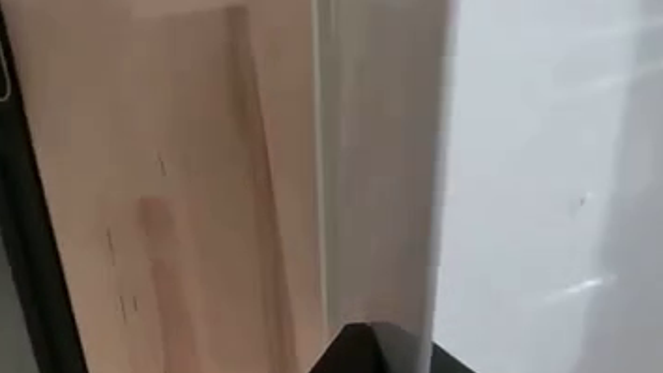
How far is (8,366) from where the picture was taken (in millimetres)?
1124

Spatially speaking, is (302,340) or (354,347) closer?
(354,347)

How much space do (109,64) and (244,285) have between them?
10.6cm

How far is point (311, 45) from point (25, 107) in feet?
0.391

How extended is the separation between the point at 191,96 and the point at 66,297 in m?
0.103

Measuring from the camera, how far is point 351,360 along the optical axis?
0.282 ft

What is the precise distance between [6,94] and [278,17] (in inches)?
4.24

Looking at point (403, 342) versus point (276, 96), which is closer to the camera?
point (403, 342)

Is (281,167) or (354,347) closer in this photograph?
(354,347)

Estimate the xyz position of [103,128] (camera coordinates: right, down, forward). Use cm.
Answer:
(-9.3, -2.3, 25.0)

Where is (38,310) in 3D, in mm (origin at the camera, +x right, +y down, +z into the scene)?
(-128, 54, 258)

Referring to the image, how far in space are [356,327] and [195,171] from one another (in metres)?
0.167

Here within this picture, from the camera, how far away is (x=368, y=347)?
0.092 m

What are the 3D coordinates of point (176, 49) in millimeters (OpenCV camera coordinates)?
(-62, -54, 247)

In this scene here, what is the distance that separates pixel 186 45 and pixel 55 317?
130 mm

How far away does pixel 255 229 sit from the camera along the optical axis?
0.258 meters

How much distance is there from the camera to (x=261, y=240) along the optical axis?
0.849 ft

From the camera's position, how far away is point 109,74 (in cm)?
24.7

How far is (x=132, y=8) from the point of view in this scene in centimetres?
24.4

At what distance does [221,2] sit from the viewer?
24.6 cm

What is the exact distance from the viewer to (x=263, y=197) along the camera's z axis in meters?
0.256
